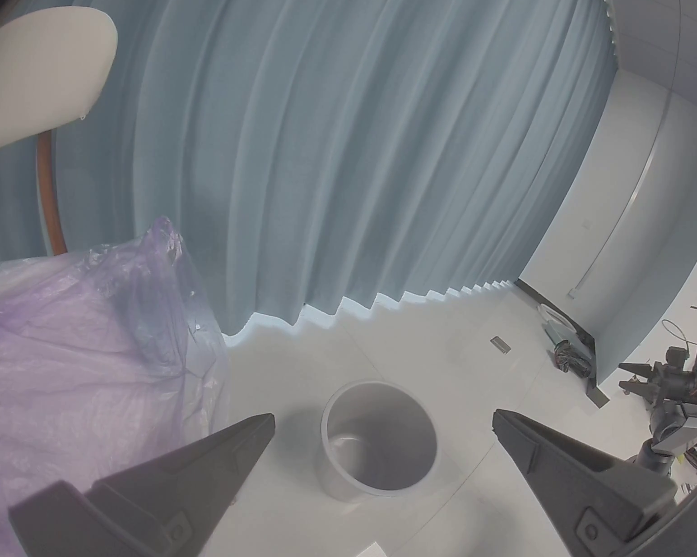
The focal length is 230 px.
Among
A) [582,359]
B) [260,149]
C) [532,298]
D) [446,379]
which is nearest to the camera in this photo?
[260,149]

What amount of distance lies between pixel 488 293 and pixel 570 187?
1.337 metres

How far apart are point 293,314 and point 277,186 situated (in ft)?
1.353

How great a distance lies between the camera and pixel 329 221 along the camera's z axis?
71.8 cm

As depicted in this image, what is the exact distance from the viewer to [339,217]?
0.706 meters

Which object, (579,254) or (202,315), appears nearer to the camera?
(202,315)

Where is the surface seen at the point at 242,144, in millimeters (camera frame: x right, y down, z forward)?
(-218, -270, 426)

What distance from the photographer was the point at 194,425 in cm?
14.2

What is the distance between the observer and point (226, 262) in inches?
22.15

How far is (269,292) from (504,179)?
47.32 inches

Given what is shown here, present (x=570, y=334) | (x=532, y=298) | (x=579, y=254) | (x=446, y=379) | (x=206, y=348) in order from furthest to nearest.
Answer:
1. (x=532, y=298)
2. (x=579, y=254)
3. (x=570, y=334)
4. (x=446, y=379)
5. (x=206, y=348)

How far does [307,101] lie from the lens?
18.58 inches

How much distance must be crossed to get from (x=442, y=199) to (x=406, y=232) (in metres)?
0.194

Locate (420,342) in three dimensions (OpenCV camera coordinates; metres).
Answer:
(0.302, 0.272, 0.938)

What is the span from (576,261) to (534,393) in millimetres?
1655

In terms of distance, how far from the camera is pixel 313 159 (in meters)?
0.539

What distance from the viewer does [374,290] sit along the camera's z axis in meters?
0.935

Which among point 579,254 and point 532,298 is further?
point 532,298

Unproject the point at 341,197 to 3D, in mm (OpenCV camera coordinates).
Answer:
(-25, -238, 680)

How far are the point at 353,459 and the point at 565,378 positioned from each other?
139.6 cm

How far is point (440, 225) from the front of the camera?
983mm

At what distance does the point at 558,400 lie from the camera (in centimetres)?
79.6
